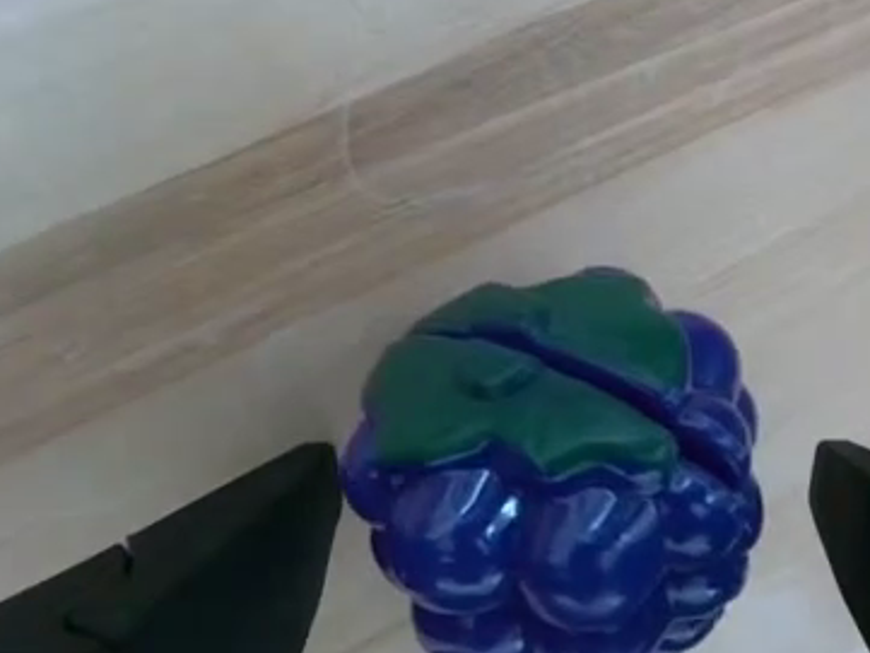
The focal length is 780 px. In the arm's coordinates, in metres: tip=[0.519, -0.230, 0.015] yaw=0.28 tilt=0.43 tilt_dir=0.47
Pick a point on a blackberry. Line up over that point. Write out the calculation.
Blackberry: pixel (550, 509)
Spot straight below the gripper: (579, 483)
Error right in the image ≈ -0.016 m
Error up in the image ≈ 0.010 m (measured parallel to the ground, though from here the point appears below the landing spot)
Image right, in the arm's axes = (cos(yaw), sin(yaw)) = (cos(0.28), sin(0.28)) = (0.961, 0.276)
Image up, in the arm's axes = (-sin(yaw), cos(yaw)) = (-0.276, 0.961)
Move = error right × image right + error up × image up = -0.016 × (0.961, 0.276) + 0.010 × (-0.276, 0.961) = (-0.018, 0.005) m
Goal = tip + move = (0.519, -0.230) + (-0.018, 0.005) = (0.501, -0.225) m
Length of the move = √((-0.018)² + 0.005²) = 0.019 m
Lined up before the move (within 0.02 m)? 0.019 < 0.02, so yes
